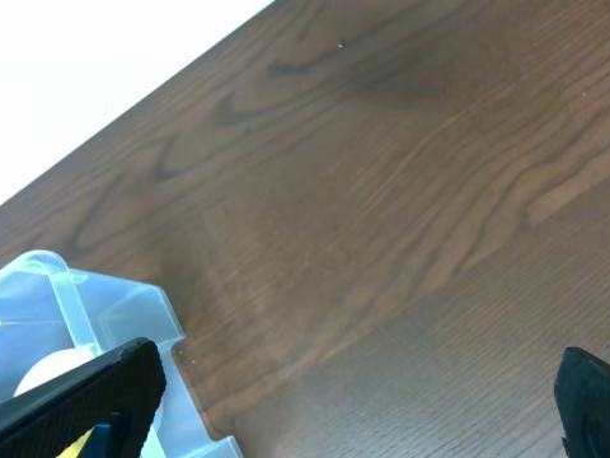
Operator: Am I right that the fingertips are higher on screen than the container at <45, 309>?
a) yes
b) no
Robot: b)
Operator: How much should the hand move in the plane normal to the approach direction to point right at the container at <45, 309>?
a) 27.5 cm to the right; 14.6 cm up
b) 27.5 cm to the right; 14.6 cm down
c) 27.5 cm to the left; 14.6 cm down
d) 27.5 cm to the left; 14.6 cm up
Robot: c)
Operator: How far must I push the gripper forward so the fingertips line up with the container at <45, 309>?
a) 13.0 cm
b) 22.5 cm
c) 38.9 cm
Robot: b)
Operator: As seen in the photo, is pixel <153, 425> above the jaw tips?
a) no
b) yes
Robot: a)
